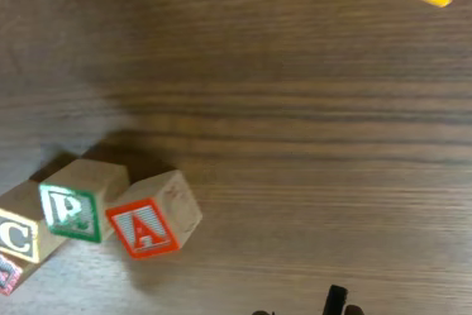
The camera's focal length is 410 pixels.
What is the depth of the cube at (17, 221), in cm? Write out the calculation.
True size ≈ 4.1 cm
Opposite edges: (4, 193), (38, 262)
Size in the image = √((38 − 4)² + (262 − 193)²) = 77 px
Depth = focal length × true size ÷ size in the image = 410 × 4.1 ÷ 77 = 21.8 cm
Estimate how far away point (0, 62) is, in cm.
20.7
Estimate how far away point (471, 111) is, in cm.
17.4
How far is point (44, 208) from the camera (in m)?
0.202
